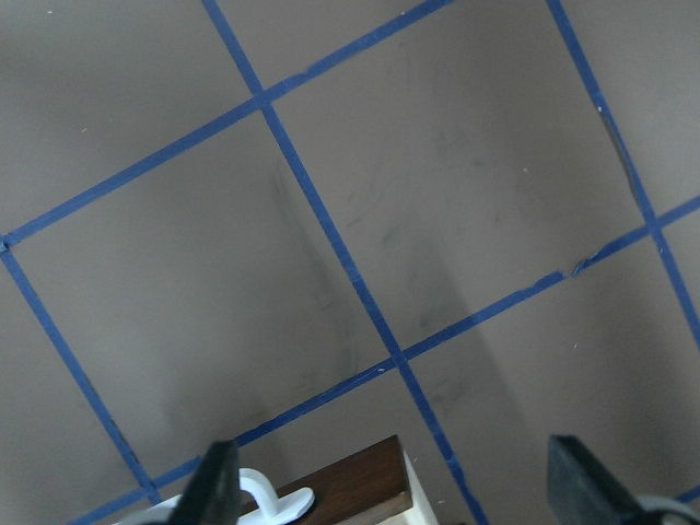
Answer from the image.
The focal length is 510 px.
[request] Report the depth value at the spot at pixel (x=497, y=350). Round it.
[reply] 43 cm
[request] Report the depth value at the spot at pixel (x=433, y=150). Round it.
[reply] 41 cm
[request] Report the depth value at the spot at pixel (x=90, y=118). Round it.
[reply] 40 cm
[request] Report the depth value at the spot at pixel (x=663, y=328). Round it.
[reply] 44 cm
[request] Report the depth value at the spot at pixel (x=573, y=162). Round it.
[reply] 41 cm
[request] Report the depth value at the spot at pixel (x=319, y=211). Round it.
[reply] 41 cm
